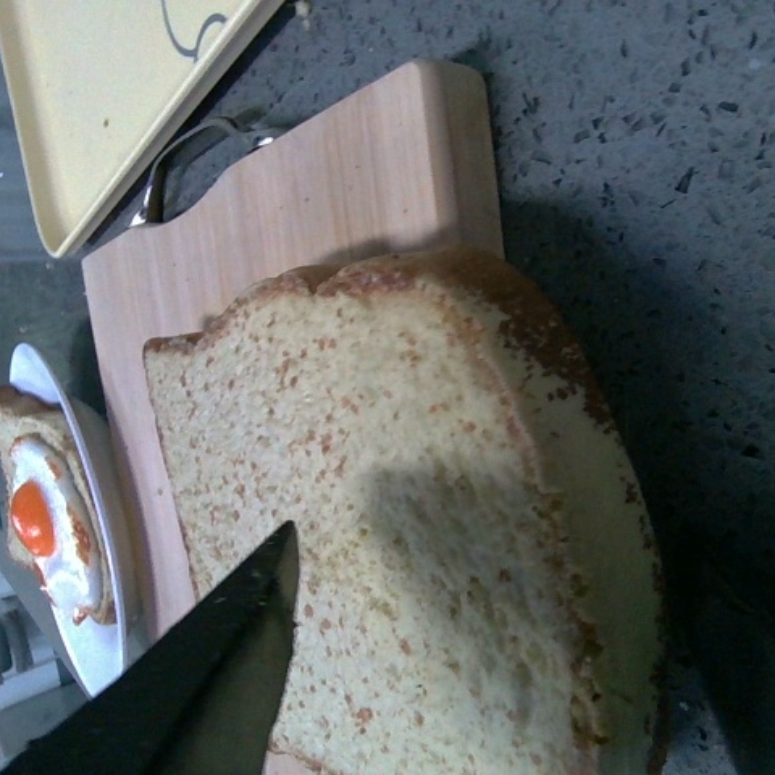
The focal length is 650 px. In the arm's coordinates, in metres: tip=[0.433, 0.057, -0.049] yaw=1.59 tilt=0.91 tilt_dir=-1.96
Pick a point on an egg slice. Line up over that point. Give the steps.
Egg slice: pixel (50, 520)
Going straight down, the gripper lands at: (472, 539)
Offset right in the picture ≈ -0.298 m
Offset up in the picture ≈ -0.093 m (measured parallel to the ground, though from here the point appears above the landing spot)
Picture right, in the arm's axes = (cos(yaw), sin(yaw)) = (cos(1.59), sin(1.59)) = (-0.019, 1.000)
Picture up, in the arm's axes = (-sin(yaw), cos(yaw)) = (-1.000, -0.019)
Move = offset right × picture right + offset up × picture up = -0.298 × (-0.019, 1.000) + (-0.093) × (-1.000, -0.019) = (0.099, -0.296) m
New position = tip + move = (0.433, 0.057) + (0.099, -0.296) = (0.532, -0.239) m
Distance to move = √(0.099² + (-0.296)²) = 0.312 m
Lined up before the move (within 0.02 m)? 0.312 ≥ 0.02, so no
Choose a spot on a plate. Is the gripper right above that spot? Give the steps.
Plate: pixel (104, 649)
Going straight down, the gripper lands at: (472, 539)
Offset right in the picture ≈ -0.274 m
Offset up in the picture ≈ -0.162 m
Picture right, in the arm's axes = (cos(yaw), sin(yaw)) = (cos(1.59), sin(1.59)) = (-0.019, 1.000)
Picture up, in the arm's axes = (-sin(yaw), cos(yaw)) = (-1.000, -0.019)
Move = offset right × picture right + offset up × picture up = -0.274 × (-0.019, 1.000) + (-0.162) × (-1.000, -0.019) = (0.167, -0.271) m
New position = tip + move = (0.433, 0.057) + (0.167, -0.271) = (0.600, -0.214) m
Distance to move = √(0.167² + (-0.271)²) = 0.318 m
Lined up (within 0.02 m)? 0.318 ≥ 0.02, so no
